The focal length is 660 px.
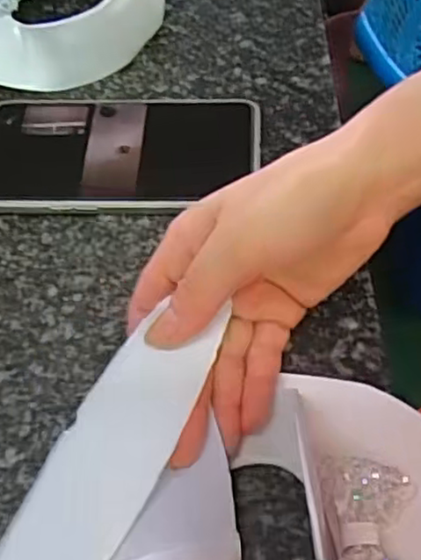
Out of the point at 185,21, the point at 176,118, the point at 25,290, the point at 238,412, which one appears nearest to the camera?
the point at 238,412

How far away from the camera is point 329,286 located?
0.306 metres

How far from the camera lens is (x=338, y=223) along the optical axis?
277 mm

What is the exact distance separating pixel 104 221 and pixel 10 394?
0.325 ft

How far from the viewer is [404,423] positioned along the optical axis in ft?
0.970

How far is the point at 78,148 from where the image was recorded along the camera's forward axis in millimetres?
370

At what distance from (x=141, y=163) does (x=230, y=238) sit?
0.117 metres

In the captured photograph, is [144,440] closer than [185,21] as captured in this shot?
Yes

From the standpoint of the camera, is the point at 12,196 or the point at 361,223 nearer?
the point at 361,223

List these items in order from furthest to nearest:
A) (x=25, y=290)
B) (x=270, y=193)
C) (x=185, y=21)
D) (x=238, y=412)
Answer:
(x=185, y=21)
(x=25, y=290)
(x=238, y=412)
(x=270, y=193)

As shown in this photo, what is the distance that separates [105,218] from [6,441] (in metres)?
0.120

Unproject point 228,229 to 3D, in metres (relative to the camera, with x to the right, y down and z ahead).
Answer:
(0.007, -0.021, 0.266)

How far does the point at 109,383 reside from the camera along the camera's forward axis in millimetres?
282

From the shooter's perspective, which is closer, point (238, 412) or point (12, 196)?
point (238, 412)

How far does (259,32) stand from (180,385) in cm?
24.9

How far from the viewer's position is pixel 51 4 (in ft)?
1.451

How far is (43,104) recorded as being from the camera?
38.5 cm

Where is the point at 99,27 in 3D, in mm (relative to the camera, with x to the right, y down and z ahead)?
(-65, -148, 372)

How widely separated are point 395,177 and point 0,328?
7.95 inches

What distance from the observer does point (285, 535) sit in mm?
285

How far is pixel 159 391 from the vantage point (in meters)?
0.281

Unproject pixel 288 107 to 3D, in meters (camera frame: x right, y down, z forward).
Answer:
(0.047, -0.103, 0.385)
